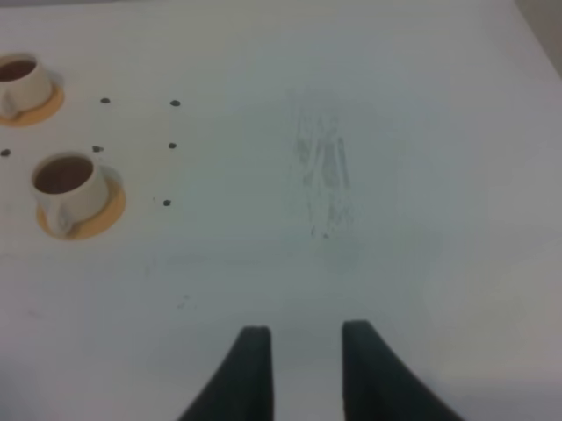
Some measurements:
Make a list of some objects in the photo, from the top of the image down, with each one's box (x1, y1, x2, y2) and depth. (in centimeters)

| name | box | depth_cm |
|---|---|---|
| white mug | [0, 54, 53, 119] | 51.9 |
| round tan coaster | [0, 83, 64, 127] | 53.5 |
| white mug | [31, 152, 109, 237] | 44.3 |
| round tan coaster | [36, 178, 126, 240] | 45.8 |

